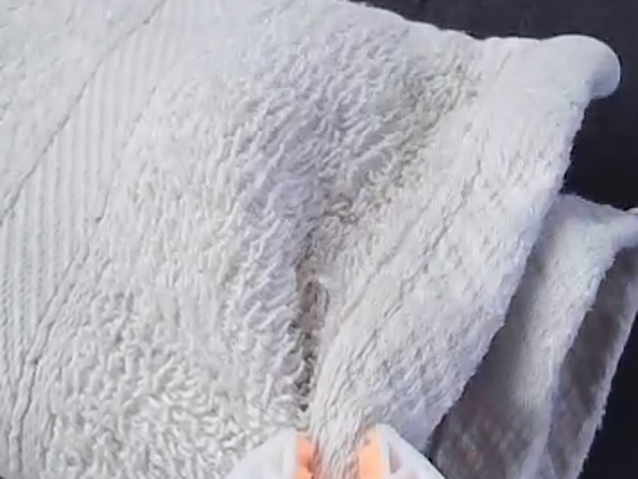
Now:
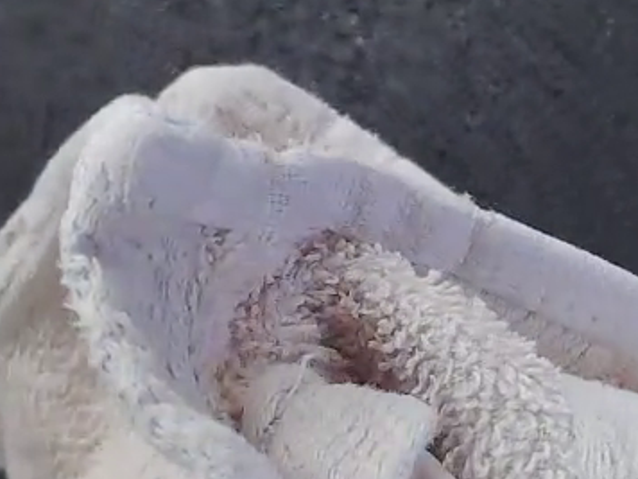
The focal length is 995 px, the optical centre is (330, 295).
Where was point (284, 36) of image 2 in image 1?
out of view
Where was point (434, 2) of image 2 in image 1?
out of view
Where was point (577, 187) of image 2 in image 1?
out of view
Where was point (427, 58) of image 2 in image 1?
out of view
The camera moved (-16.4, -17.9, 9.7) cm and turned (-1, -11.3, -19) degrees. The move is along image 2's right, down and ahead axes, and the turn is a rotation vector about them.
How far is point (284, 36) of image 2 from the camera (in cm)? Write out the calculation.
Same point in image 1: out of view, so can't triangulate
Depth by eye ~ 22.9 cm
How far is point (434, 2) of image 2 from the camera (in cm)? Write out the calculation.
Same point in image 1: out of view, so can't triangulate
Depth by eye ~ 21.6 cm
